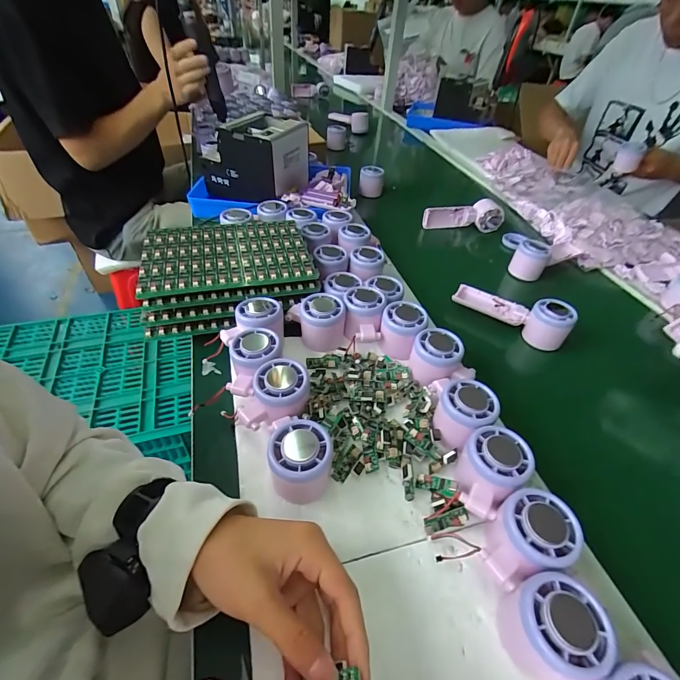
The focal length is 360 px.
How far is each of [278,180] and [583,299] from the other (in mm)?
622

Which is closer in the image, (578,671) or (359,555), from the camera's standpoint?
(578,671)

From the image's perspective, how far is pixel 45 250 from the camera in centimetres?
174.0

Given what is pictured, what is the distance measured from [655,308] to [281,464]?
26.42 inches

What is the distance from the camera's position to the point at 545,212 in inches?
30.34

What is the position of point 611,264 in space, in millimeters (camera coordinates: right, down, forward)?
(510, -142, 674)

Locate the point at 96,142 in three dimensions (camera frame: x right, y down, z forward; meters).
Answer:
(-0.496, -0.402, 0.732)

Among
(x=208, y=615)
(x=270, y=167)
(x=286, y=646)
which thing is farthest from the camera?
(x=270, y=167)

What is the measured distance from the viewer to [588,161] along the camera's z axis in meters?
1.160

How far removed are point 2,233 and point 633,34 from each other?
2.466 m

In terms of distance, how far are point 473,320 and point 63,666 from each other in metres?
0.575

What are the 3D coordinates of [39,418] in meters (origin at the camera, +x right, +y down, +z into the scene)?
(-0.250, 0.065, 0.298)

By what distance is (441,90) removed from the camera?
1.261 metres

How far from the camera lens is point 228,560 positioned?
0.753 feet

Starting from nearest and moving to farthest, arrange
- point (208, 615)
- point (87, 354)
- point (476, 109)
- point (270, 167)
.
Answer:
point (208, 615)
point (270, 167)
point (87, 354)
point (476, 109)

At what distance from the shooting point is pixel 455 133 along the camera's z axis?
1.239 m

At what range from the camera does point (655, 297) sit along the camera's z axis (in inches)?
24.48

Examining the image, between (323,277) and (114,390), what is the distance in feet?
1.955

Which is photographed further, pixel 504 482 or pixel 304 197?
pixel 304 197

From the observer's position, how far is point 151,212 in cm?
96.7

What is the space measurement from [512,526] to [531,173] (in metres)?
0.978

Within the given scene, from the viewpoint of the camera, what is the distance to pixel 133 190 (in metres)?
0.982

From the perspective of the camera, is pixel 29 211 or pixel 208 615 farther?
pixel 29 211
